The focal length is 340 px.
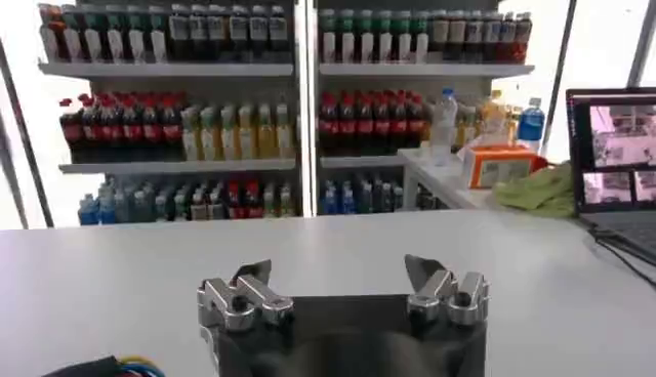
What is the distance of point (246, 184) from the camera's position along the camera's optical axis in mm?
1429

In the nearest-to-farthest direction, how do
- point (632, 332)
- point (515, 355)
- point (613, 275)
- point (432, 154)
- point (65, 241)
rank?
point (515, 355)
point (632, 332)
point (613, 275)
point (65, 241)
point (432, 154)

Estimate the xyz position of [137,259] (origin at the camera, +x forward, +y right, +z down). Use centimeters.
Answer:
(49.5, -28.6, 9.5)

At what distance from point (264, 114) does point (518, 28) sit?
1.06 metres

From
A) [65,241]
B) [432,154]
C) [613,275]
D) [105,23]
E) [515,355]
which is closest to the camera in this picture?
[515,355]

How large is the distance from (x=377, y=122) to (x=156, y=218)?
3.228 feet

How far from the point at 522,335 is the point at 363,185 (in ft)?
3.66

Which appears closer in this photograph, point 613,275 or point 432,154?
point 613,275

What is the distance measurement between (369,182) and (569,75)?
1.55 meters

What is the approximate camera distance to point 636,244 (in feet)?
1.72

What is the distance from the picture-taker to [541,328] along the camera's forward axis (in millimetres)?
366

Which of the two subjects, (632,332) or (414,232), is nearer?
(632,332)

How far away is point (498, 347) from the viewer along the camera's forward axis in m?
0.34

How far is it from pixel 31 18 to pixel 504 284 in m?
2.34

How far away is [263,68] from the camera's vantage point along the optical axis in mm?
1250

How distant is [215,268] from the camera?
0.47 meters

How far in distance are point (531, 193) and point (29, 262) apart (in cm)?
86.5

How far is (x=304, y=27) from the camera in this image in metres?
1.12

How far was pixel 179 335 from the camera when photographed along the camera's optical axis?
35.2 centimetres

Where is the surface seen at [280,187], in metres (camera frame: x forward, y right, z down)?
(1.502, -0.228, -0.030)

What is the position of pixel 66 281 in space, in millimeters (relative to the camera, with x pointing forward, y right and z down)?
(441, -350, 114)

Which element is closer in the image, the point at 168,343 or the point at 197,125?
the point at 168,343

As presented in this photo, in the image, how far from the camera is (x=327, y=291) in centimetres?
42.7
